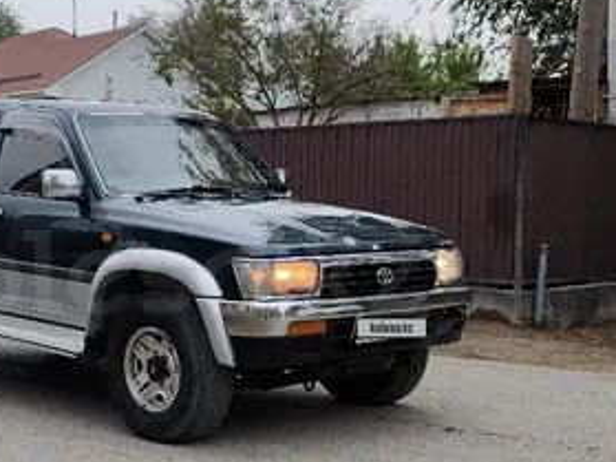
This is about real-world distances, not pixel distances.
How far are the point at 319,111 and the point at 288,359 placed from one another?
75.6 feet

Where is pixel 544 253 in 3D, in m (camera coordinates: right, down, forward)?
(2.36, 0.23, 13.20)

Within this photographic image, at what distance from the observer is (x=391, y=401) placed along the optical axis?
27.3ft

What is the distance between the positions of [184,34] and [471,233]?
1840 centimetres

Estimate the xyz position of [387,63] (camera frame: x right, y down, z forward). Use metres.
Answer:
(1.85, -3.98, 30.82)

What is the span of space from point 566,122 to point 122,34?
34261 mm

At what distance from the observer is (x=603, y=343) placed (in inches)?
513

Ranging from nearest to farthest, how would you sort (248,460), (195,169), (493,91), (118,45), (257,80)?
(248,460), (195,169), (493,91), (257,80), (118,45)

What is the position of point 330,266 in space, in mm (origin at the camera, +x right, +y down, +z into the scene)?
(113, 192, 6906)

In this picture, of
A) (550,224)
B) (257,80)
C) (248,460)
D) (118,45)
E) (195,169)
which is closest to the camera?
(248,460)

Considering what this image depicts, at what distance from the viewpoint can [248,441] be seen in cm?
713

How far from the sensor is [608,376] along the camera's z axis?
10.3 m

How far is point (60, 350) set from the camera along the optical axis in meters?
7.61

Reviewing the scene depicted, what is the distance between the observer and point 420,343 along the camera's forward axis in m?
7.43

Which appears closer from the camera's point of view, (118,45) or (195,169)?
(195,169)

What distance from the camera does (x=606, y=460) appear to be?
694 cm

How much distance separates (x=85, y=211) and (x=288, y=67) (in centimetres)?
2313

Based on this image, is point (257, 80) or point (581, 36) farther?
point (257, 80)

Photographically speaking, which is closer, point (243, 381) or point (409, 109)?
point (243, 381)

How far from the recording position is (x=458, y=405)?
335 inches

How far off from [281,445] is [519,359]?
478 centimetres

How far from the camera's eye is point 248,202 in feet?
25.7

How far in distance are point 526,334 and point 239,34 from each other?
18.7 meters
